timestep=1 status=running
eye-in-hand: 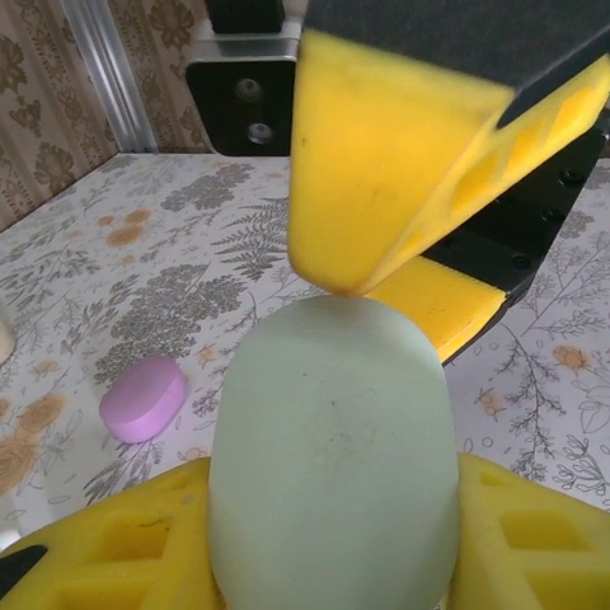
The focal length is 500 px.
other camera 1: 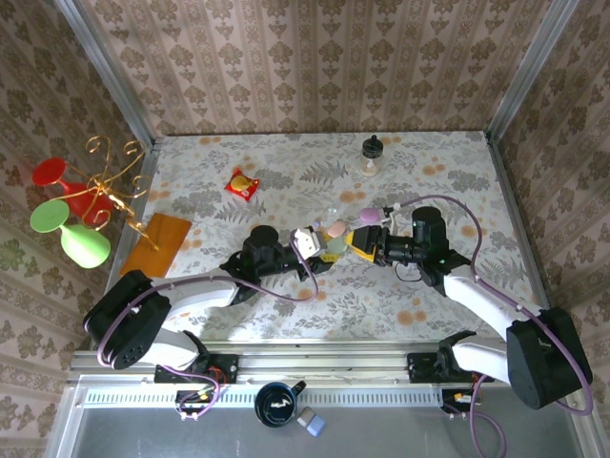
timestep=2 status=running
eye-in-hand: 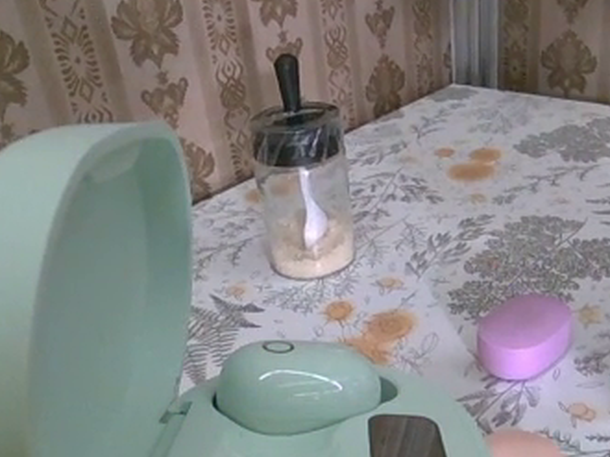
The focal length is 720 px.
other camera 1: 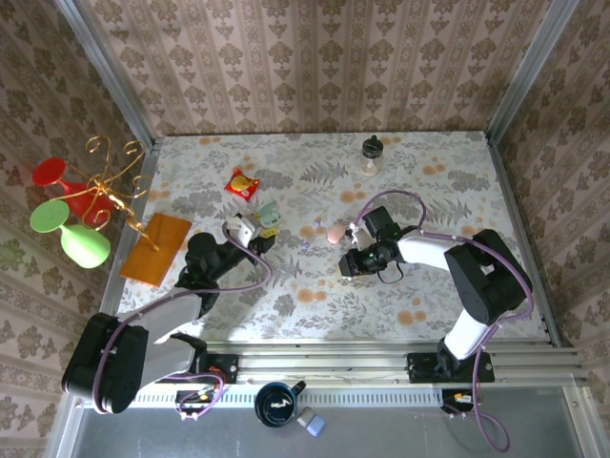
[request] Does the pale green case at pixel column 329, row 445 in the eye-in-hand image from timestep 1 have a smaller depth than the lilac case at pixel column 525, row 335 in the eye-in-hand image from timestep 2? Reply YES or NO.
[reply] YES
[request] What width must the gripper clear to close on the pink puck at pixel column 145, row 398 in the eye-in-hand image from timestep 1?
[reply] about 5.6 centimeters
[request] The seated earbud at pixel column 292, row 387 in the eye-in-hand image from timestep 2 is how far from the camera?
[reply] about 8.6 centimeters
